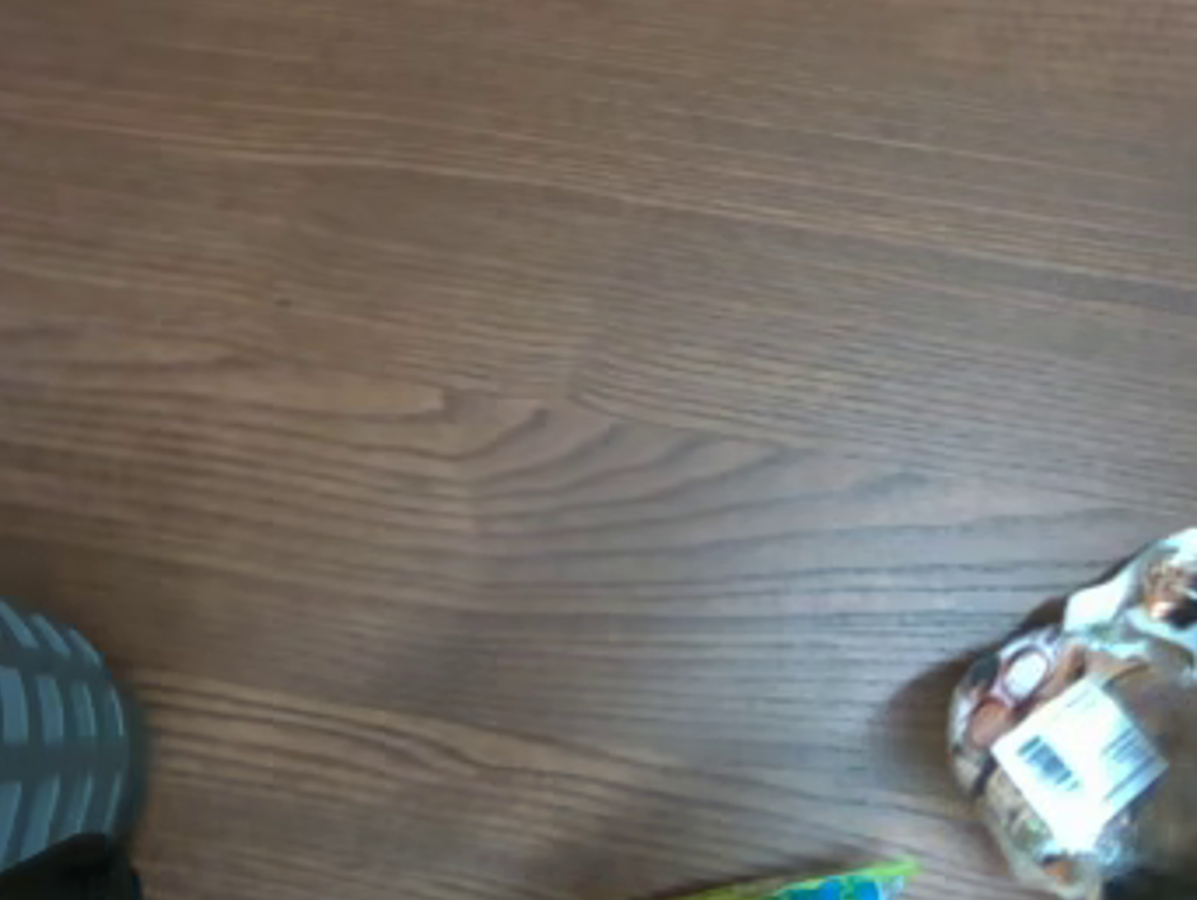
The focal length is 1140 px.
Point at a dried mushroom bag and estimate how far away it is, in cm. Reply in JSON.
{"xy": [1114, 702], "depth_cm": 38.3}
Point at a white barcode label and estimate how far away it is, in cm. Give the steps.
Pixel: (1083, 761)
Opposite edges: (1031, 804), (1133, 725)
Size in pixels = sqrt((1133 - 1031)^2 + (804 - 725)^2) = 129 px
True size ≈ 4.4 cm
Distance from the camera = focal length * true size / size in pixels = 1140 * 4.4 / 129 = 38.9 cm
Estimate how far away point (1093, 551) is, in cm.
43.6
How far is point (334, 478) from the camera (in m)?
0.434
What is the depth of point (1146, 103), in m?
0.474
